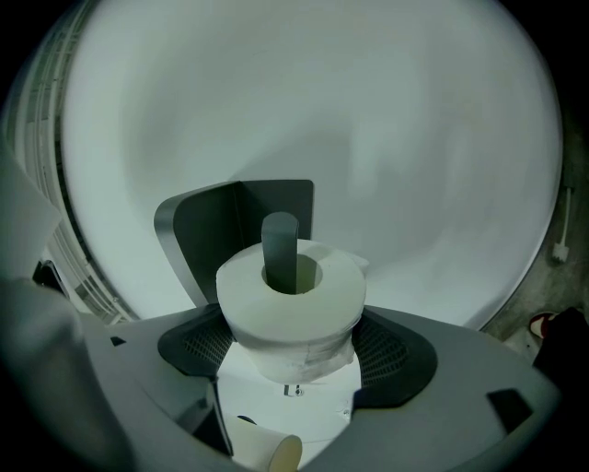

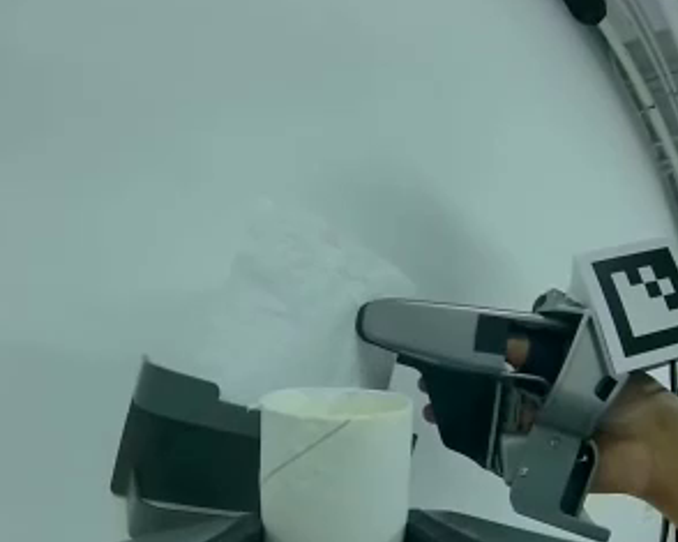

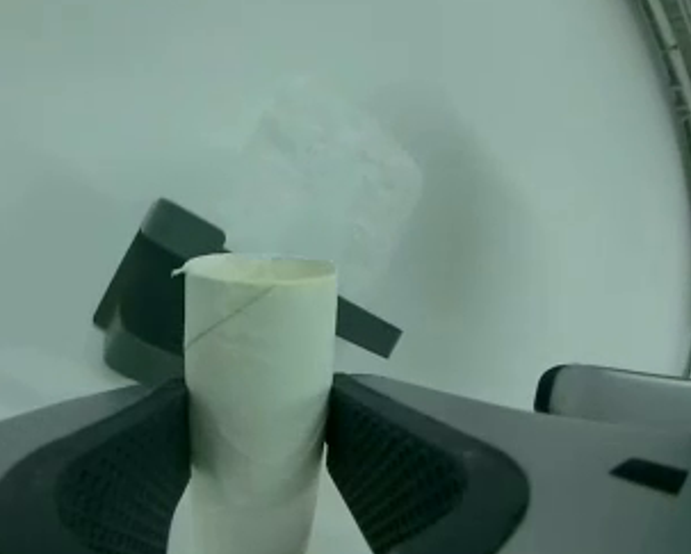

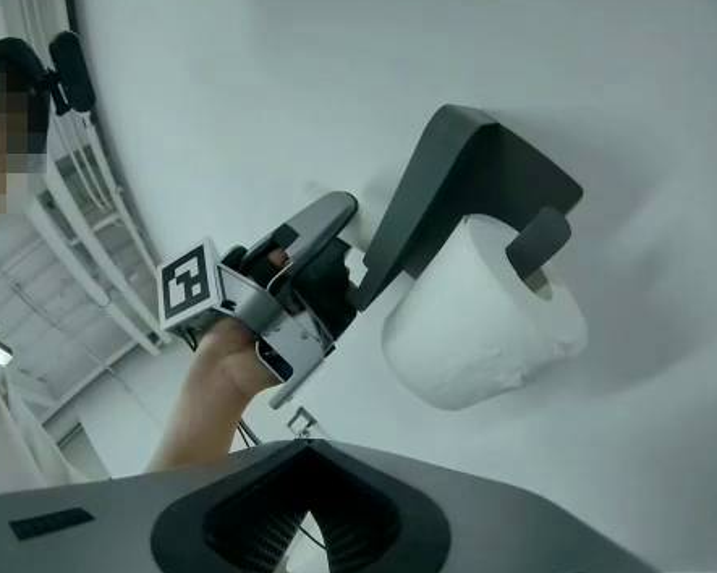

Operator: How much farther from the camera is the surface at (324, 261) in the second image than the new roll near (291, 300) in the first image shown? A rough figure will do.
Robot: 12cm
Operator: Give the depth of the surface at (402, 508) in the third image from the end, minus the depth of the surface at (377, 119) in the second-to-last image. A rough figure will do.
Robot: -22cm
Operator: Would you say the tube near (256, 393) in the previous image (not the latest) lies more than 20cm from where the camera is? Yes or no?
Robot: no
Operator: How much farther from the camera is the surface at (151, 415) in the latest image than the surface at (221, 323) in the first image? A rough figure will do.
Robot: 139cm
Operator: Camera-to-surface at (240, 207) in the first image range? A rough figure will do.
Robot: 15cm
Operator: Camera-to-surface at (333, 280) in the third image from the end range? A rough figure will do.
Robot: 18cm
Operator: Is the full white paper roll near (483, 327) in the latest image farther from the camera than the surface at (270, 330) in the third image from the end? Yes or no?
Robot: no
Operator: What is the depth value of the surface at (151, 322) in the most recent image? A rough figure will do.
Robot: 150cm
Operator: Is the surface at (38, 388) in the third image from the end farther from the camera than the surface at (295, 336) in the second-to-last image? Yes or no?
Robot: yes
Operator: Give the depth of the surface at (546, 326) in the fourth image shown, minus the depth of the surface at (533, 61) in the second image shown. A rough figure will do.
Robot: -54cm
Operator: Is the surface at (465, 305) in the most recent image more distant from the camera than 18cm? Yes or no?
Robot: no
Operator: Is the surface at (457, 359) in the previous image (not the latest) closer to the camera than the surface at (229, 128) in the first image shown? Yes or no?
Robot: no
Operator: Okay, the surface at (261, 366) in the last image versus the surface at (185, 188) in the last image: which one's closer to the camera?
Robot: the surface at (261, 366) in the last image
